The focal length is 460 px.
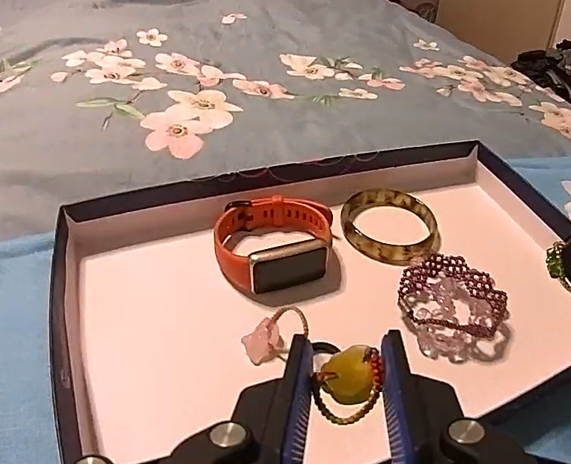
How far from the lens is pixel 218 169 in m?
0.454

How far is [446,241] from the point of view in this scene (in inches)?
11.07

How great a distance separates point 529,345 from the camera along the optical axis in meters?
0.217

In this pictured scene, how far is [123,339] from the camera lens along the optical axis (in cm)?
21.4

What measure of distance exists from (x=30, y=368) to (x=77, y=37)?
2.331ft

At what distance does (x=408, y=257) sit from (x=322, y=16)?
38.67 inches

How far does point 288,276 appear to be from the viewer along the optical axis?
238 millimetres

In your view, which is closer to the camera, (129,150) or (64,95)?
(129,150)

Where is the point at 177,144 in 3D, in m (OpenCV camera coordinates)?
(-0.115, -0.092, 0.469)

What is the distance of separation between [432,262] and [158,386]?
6.24 inches

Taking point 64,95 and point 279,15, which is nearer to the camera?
point 64,95

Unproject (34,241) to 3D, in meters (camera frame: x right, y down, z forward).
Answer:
(-0.164, 0.006, 0.265)

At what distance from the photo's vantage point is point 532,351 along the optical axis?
21.3 cm

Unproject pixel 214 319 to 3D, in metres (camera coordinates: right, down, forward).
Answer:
(-0.036, 0.044, 0.228)

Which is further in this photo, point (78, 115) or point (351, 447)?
point (78, 115)

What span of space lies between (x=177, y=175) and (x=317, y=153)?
0.496ft

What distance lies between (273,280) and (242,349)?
4.1 cm

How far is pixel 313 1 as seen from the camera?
1186 mm

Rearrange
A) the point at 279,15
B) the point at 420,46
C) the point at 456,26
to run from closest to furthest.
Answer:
the point at 420,46
the point at 279,15
the point at 456,26

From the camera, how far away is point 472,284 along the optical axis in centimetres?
23.0

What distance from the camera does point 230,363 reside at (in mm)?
208

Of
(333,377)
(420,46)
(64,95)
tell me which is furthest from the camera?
(420,46)

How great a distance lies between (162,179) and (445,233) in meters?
0.274
